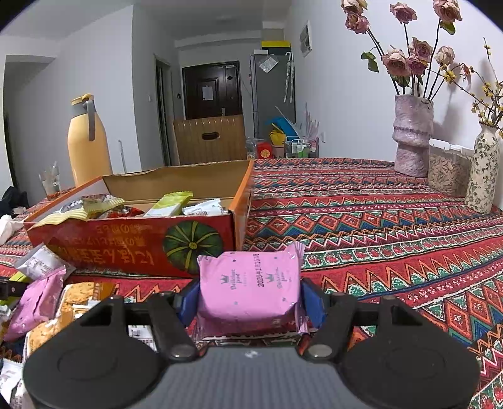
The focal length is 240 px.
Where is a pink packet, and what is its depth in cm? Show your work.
Pixel: (248, 291)
Endpoints: (199, 294), (300, 286)
Size in the image = √((300 - 199)² + (294 - 286)²) = 101 px
True size ≈ 5.2 cm
Distance = focal length · true size / size in the image = 240 · 5.2 / 101 = 12.4 cm
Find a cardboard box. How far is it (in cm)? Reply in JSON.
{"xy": [154, 246], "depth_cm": 20.6}
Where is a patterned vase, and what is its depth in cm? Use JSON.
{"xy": [412, 125], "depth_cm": 48.5}
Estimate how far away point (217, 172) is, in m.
0.397
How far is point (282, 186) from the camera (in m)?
0.475
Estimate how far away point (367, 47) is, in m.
0.809
